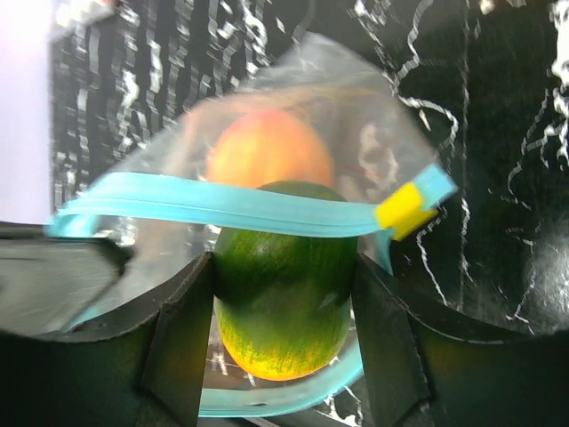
Is the orange-and-green fruit near column 283, row 285 at a distance of less than 0.5 inches from the tips of the gripper fingers?
no
